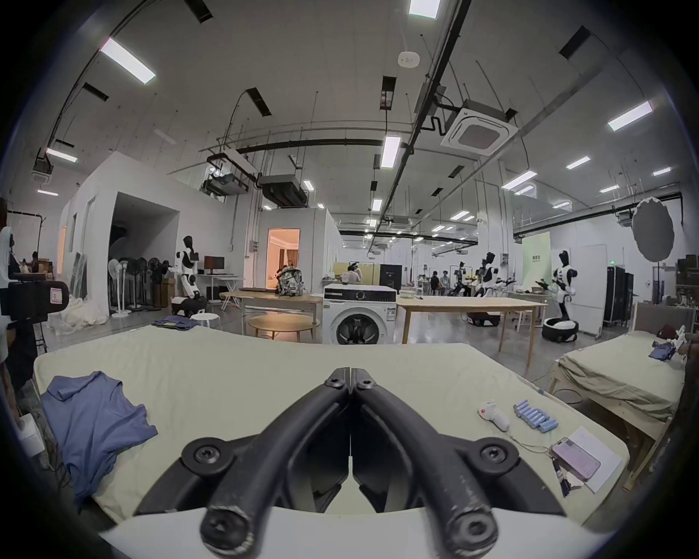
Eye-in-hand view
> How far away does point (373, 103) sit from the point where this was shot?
Depth: 4024 mm.
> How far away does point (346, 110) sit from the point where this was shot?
Depth: 4333 mm.
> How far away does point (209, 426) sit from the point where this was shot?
Depth: 360 mm.
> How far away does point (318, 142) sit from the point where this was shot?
Depth: 3826 mm.
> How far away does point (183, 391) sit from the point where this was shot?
Depth: 464 mm.
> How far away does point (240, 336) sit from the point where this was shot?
Depth: 1112 mm.
